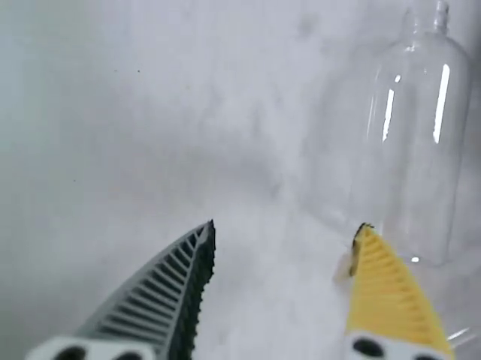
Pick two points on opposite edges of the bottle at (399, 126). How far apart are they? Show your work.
Actual size ≈ 4.9 cm
Endpoints: (365, 121), (463, 136)
Size in the image = √((463 − 365)² + (136 − 121)²) = 99 px
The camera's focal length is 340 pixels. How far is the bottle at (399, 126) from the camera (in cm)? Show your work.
Depth = focal length × actual size ÷ size in the image = 340 × 4.9 ÷ 99 = 16.8 cm
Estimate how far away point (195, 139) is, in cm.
17.8
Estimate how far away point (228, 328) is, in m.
0.17
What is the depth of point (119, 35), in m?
0.18
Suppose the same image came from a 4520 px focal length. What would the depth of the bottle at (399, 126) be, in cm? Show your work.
Depth = focal length × actual size ÷ size in the image = 4520 × 4.9 ÷ 99 = 223.7 cm
